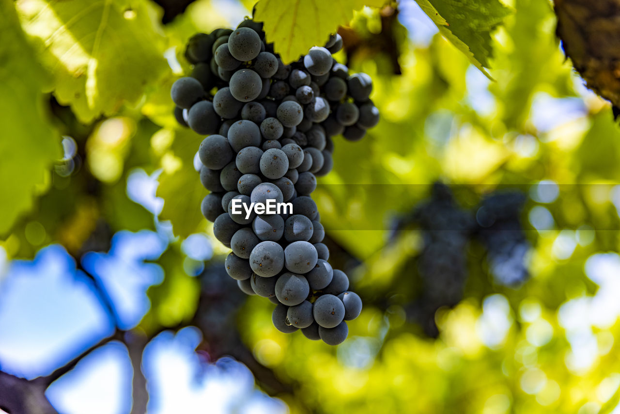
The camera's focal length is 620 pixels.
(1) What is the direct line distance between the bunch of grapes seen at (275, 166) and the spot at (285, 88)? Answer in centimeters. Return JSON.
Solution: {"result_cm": 5.5}
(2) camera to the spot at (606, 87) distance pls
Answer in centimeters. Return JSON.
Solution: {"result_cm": 36.7}
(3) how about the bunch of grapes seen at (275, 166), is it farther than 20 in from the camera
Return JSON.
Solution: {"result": false}
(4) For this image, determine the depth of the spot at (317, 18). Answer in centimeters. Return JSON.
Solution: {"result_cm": 30.7}
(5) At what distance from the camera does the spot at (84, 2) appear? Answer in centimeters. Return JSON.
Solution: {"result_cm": 40.0}
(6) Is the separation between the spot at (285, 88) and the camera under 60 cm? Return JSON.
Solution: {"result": true}
